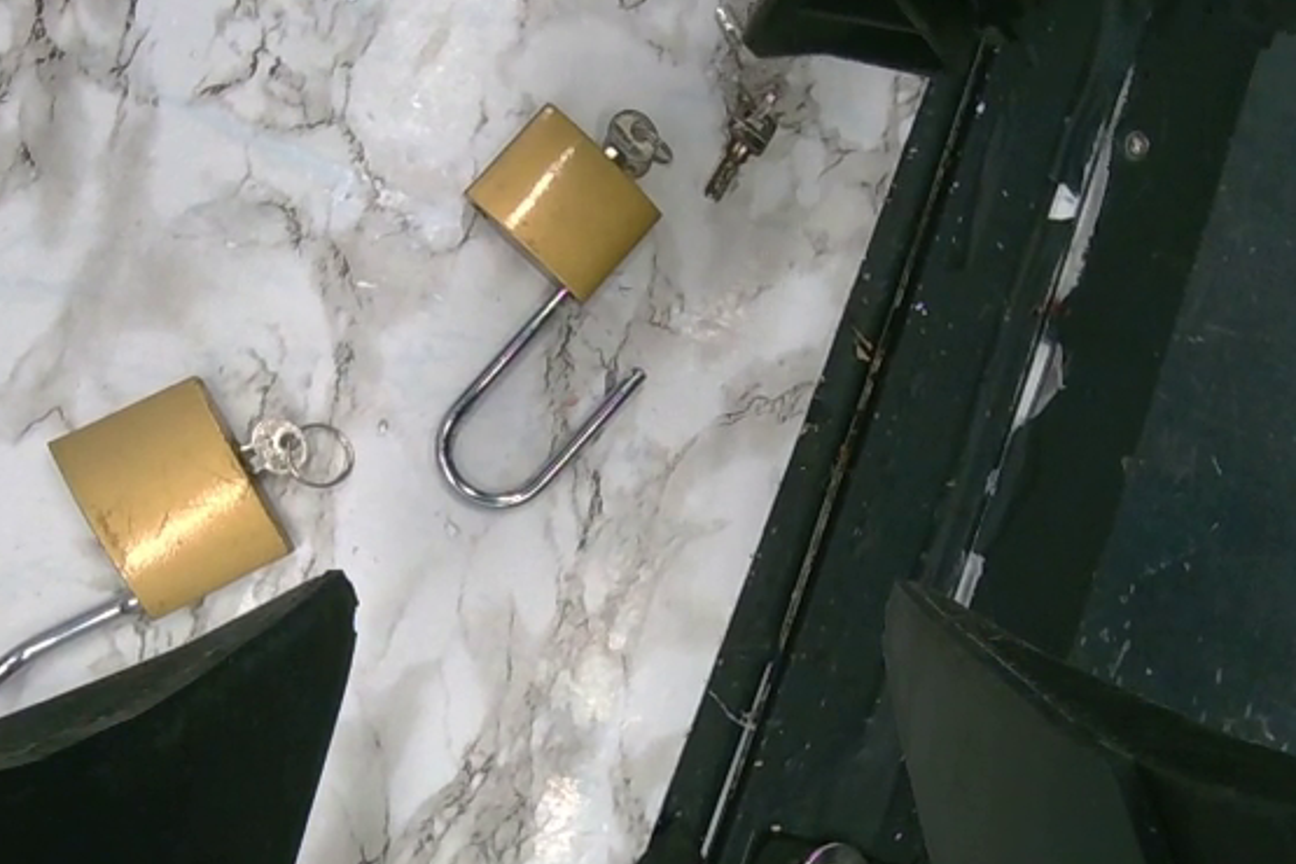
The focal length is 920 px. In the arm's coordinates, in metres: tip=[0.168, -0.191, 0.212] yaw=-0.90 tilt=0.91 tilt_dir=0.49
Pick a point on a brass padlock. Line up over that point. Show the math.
Brass padlock: at (162, 479)
Where the gripper would land: (522, 547)
Error right in the picture ~ -0.118 m
Error up in the picture ~ 0.025 m
Picture right, in the arm's axes = (cos(yaw), sin(yaw)) = (cos(-0.90), sin(-0.90)) = (0.622, -0.783)
Picture up, in the arm's axes = (-sin(yaw), cos(yaw)) = (0.783, 0.622)
Move = error right * picture right + error up * picture up = -0.118 * (0.622, -0.783) + 0.025 * (0.783, 0.622) = (-0.054, 0.108) m
New position = tip + move = (0.168, -0.191) + (-0.054, 0.108) = (0.114, -0.083) m
Length of the move = sqrt((-0.054)**2 + 0.108**2) = 0.121 m
Lined up to begin with (within 0.02 m)? 0.121 >= 0.02, so no
